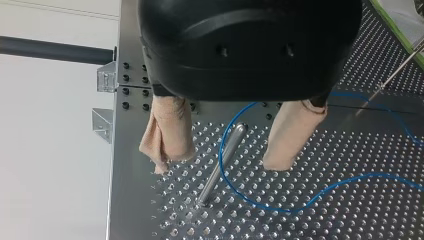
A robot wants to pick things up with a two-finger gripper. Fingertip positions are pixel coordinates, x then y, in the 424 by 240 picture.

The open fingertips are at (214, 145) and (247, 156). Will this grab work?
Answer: Yes

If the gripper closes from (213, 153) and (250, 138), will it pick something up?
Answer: Yes

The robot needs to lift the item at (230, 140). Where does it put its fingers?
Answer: [[212, 126], [251, 166]]

